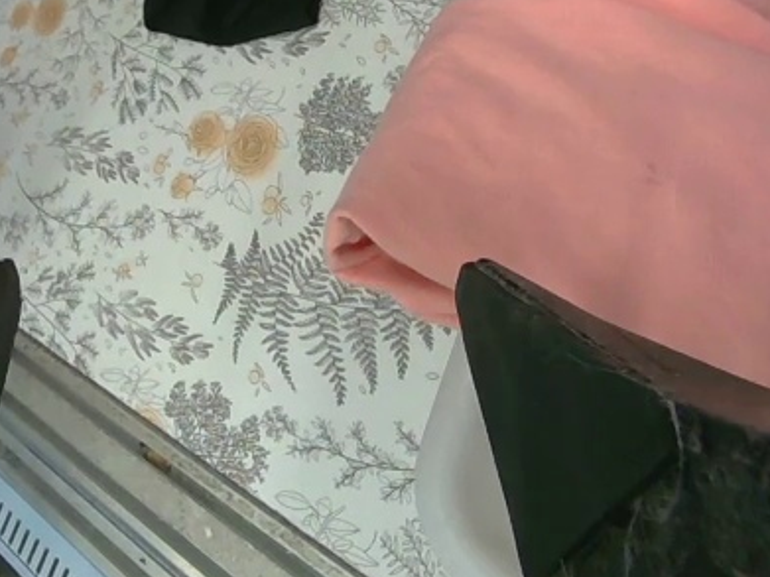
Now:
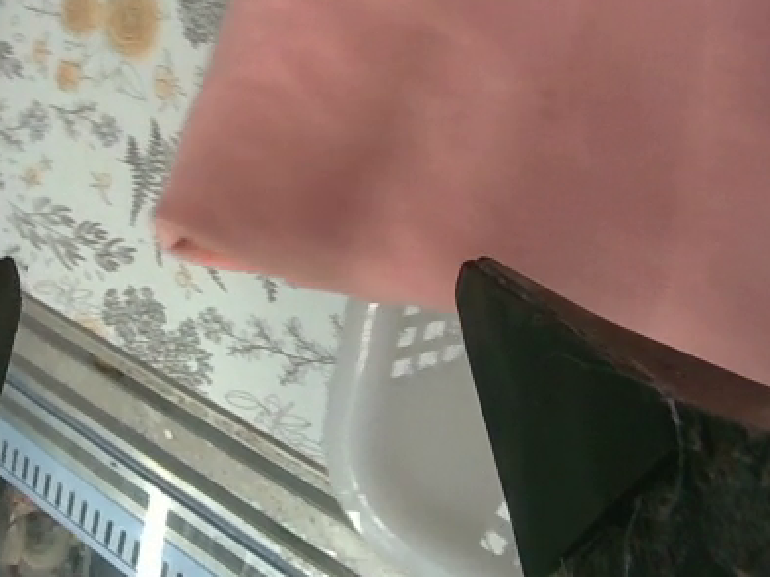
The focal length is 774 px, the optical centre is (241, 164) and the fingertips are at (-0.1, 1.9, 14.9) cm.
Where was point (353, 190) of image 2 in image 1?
[495, 216]
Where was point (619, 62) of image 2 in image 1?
[705, 155]
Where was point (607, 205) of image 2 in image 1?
[693, 252]
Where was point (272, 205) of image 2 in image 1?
[433, 221]
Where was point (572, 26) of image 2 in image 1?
[670, 127]
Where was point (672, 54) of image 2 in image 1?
[746, 157]
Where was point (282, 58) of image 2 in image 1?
[447, 119]
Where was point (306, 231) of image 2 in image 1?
[457, 245]
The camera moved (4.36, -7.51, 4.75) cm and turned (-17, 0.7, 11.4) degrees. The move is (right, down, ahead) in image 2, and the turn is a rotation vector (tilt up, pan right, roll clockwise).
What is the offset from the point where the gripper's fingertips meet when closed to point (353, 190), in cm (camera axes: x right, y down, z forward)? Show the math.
Same point in image 1: (495, 216)
Lens distortion: small
Without the rotation = (495, 216) rotated by (17, -0.7, -11.4) degrees = (475, -68)
Shift in y = -68 − 190 = -258 px
Pixels from centre = -68 − 164 = -232 px
Depth = (focal length × move down − pixels from centre × move ahead) ÷ shift = (774 × (-7.51) − (-232) × 4.75) ÷ (-258) = (-5812.74 − (-1102)) ÷ (-258) = -4710.74 ÷ (-258) = 18.3 cm
Right of the camera = (x − centre x) × depth ÷ focal length = (353 − 241) × 18.3 ÷ 774 = 2.6 cm
Down from the camera = (y − centre y) × depth ÷ focal length = (190 − 164) × 18.3 ÷ 774 = 0.6 cm
Offset = (right, down, depth) − fingertips = (2.6, 0.6, 18.3) − (-0.1, 1.9, 14.9) = (2.7, -1.3, 3.4) cm
Is that point where the fingertips would close? no
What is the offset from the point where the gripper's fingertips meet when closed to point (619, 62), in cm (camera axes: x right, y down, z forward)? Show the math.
Same point in image 1: (705, 155)
Lens distortion: small
Without the rotation = (705, 155) rotated by (17, -0.7, -11.4) degrees = (688, -179)
Shift in y = -179 − 62 = -241 px
Pixels from centre = -179 − 164 = -343 px
Depth = (focal length × move down − pixels from centre × move ahead) ÷ shift = (774 × (-7.51) − (-343) × 4.75) ÷ (-241) = (-5812.74 − (-1629.25)) ÷ (-241) = -4183.49 ÷ (-241) = 17.4 cm
Right of the camera = (x − centre x) × depth ÷ focal length = (619 − 241) × 17.4 ÷ 774 = 8.5 cm
Down from the camera = (y − centre y) × depth ÷ focal length = (62 − 164) × 17.4 ÷ 774 = -2.3 cm
Offset = (right, down, depth) − fingertips = (8.5, -2.3, 17.4) − (-0.1, 1.9, 14.9) = (8.6, -4.2, 2.5) cm
Is that point where the fingertips would close? no
